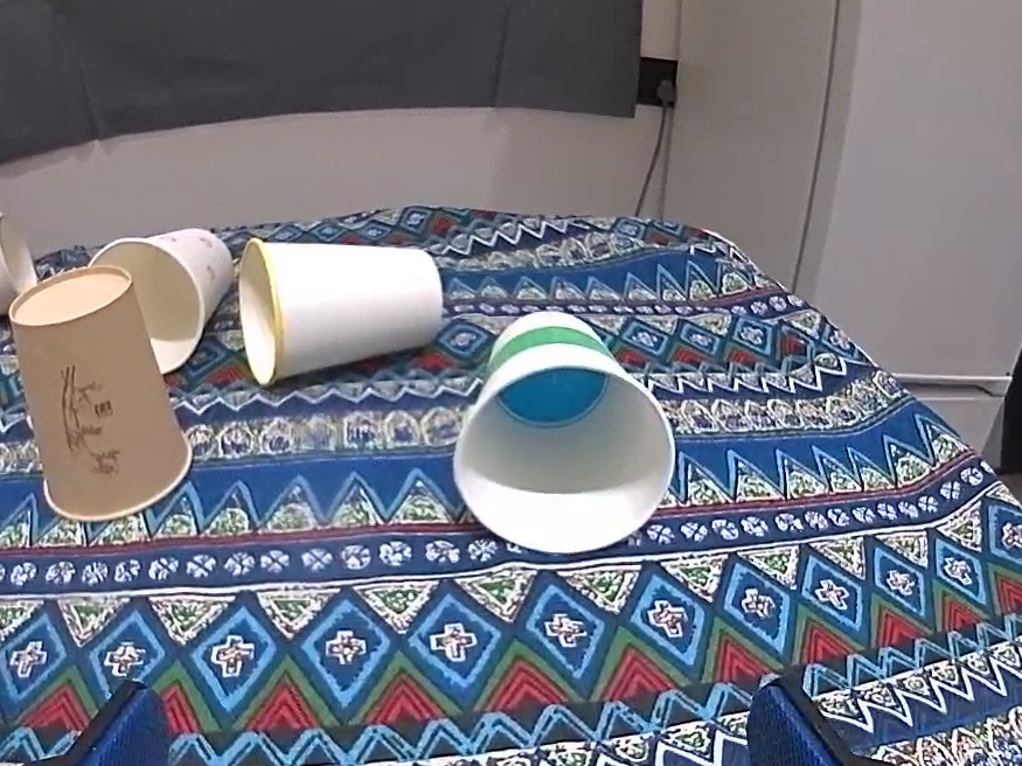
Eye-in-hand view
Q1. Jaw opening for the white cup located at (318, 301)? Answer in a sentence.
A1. It's about 5.9 cm across.

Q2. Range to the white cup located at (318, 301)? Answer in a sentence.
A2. I'd estimate 32.3 cm.

